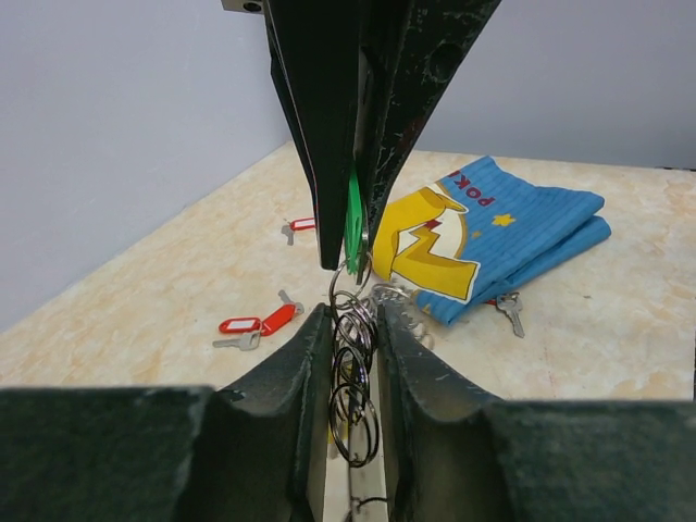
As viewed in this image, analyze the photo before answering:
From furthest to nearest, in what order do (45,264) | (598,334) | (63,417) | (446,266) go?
(45,264) > (446,266) > (598,334) > (63,417)

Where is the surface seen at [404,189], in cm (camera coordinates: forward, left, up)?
(64.2, -7.6, 10.8)

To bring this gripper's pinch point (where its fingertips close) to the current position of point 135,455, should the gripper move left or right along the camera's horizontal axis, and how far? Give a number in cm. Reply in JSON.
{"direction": "left", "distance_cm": 1.7}

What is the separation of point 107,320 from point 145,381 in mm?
139

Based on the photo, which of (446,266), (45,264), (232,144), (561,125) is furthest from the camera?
(232,144)

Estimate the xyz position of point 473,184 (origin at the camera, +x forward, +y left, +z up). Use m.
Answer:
(0.552, -0.156, 0.101)

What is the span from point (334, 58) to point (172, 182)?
26.81 inches

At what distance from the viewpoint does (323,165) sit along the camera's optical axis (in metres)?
0.12

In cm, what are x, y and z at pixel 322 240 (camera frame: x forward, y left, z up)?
(13.6, 1.0, 0.7)

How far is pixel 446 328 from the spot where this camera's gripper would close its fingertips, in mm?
277

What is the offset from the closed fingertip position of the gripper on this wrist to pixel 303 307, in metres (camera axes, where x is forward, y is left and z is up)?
(0.322, 0.056, -0.031)

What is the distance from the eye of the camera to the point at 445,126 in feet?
2.51

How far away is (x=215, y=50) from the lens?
2.341 ft

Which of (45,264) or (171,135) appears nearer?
(45,264)

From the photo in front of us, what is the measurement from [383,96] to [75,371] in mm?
495

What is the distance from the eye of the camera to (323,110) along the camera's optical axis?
4.07 inches

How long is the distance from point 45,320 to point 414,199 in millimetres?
500

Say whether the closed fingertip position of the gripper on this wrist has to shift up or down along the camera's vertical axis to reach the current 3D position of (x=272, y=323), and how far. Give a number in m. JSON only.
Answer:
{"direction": "down", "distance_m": 0.047}

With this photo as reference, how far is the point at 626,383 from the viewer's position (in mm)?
329

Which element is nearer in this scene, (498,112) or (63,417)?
(63,417)

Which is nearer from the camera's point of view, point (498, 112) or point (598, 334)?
point (598, 334)

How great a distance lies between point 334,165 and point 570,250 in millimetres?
405

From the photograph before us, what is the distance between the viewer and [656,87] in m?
0.57

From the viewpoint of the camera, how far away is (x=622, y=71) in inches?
22.88

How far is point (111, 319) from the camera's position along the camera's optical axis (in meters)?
0.52

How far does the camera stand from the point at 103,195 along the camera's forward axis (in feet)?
2.01

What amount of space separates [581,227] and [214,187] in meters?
0.60
